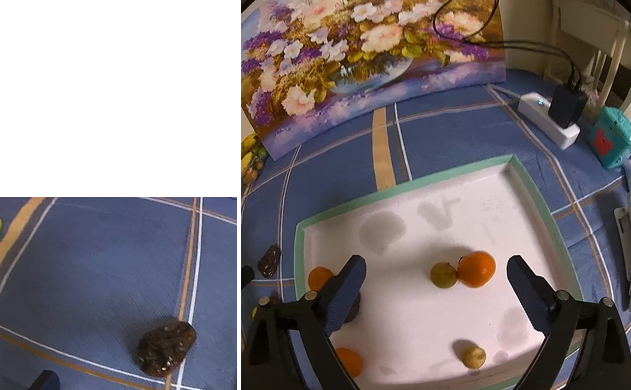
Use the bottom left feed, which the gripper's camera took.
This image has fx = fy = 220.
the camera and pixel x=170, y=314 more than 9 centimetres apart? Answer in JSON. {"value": true}
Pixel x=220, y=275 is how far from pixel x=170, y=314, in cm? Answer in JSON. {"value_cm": 7.7}
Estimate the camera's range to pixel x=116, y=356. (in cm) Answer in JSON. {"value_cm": 17.9}
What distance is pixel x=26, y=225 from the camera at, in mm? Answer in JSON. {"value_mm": 260}
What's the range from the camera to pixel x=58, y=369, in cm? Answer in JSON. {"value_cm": 17.4}
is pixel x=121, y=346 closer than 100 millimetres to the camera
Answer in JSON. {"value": false}
